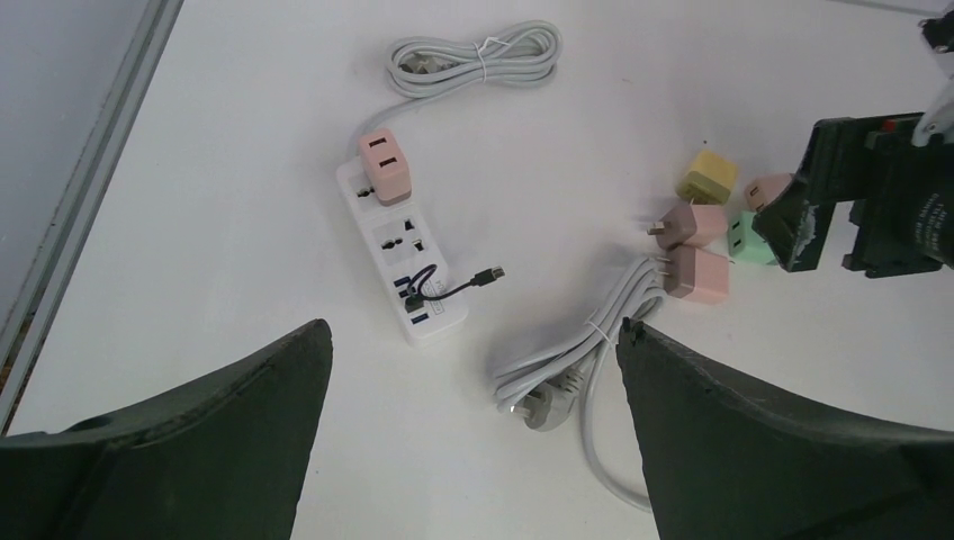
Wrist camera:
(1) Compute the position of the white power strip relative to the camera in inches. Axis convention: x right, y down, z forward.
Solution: -2.5, -0.9, 14.7
